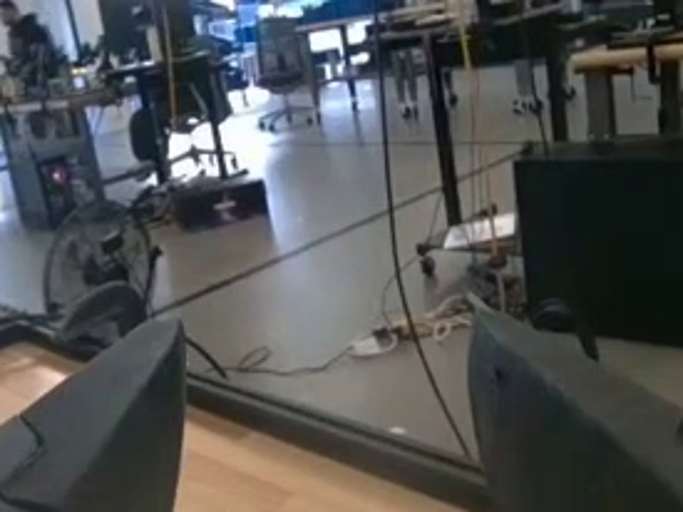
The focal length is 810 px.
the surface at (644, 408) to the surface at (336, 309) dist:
3.11 m
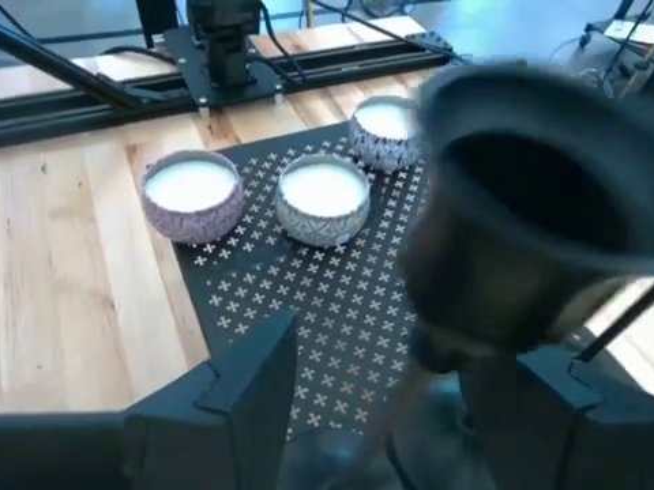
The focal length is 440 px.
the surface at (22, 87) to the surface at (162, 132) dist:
0.21 m
